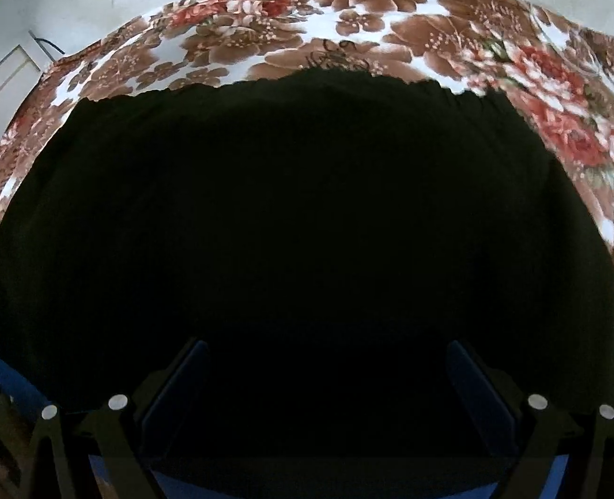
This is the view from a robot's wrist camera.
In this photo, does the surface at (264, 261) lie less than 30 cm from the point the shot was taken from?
Yes
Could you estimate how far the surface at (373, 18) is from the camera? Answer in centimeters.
Approx. 34.4 cm
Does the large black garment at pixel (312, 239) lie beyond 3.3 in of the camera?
Yes
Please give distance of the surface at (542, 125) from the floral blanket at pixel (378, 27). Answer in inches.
Approx. 10.9 in
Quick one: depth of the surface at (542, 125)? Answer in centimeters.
Approx. 23.7 cm
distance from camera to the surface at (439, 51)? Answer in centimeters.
Approx. 31.1 cm
